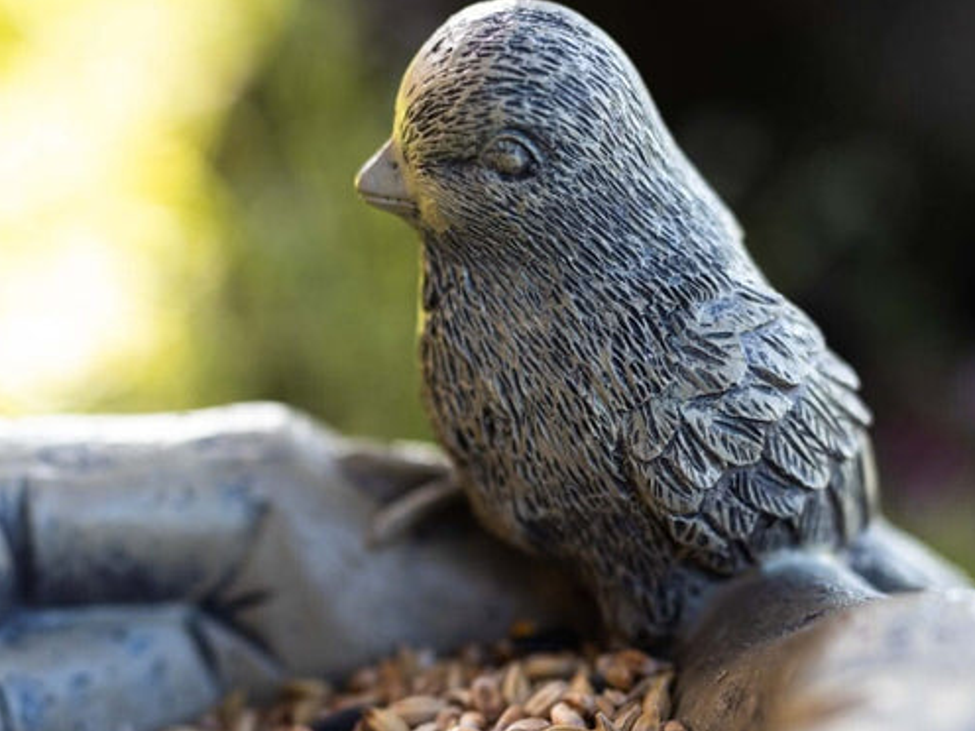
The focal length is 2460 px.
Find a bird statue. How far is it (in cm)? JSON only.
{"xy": [604, 327], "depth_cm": 31.7}
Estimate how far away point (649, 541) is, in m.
0.327
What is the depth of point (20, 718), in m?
0.340
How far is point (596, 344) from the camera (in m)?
0.318
